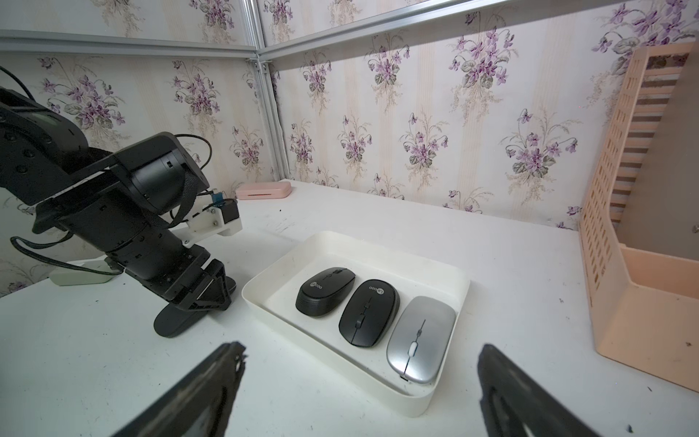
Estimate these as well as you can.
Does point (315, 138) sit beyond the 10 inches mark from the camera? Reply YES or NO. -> YES
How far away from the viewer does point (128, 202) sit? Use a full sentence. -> Relative to the camera, point (128, 202) sits at a depth of 10.1 inches.
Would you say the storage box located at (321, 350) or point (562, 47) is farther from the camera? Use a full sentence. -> Given the storage box located at (321, 350) and point (562, 47), the farther one from the lens is point (562, 47).
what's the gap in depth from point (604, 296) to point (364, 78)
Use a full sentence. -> In this image, point (364, 78) is behind point (604, 296) by roughly 14.5 inches.
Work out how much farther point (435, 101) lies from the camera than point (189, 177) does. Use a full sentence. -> Subtracting the depth of point (189, 177) from that of point (435, 101) gives 11.2 inches.
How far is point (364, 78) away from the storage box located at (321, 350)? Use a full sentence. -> Taking depth into account, point (364, 78) and the storage box located at (321, 350) are 23.6 inches apart.
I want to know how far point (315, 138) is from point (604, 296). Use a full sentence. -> From point (315, 138) to point (604, 296) it is 29.0 inches.
